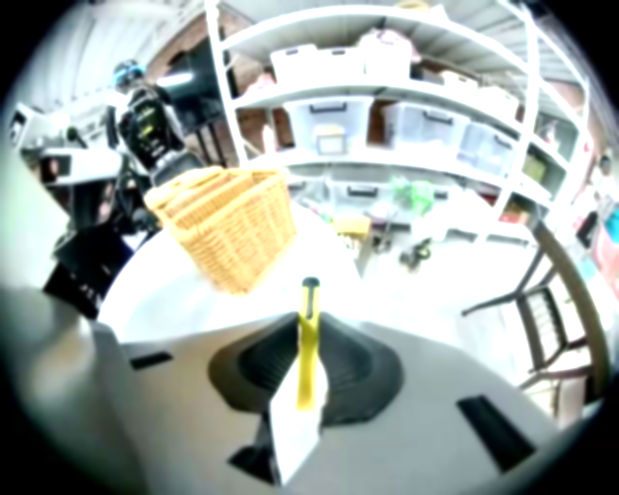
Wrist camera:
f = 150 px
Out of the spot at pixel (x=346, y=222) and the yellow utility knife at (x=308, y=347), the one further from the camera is the spot at pixel (x=346, y=222).
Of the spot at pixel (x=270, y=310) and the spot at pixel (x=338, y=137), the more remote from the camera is the spot at pixel (x=338, y=137).
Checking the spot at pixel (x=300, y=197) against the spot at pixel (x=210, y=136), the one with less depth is the spot at pixel (x=300, y=197).
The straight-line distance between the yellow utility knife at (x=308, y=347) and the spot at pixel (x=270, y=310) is 5.0 cm.
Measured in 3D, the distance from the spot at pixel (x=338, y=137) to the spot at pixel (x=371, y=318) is 98.0 cm.
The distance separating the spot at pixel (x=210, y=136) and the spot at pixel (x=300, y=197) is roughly 142.4 cm.
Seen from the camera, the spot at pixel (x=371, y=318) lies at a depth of 73.9 cm.
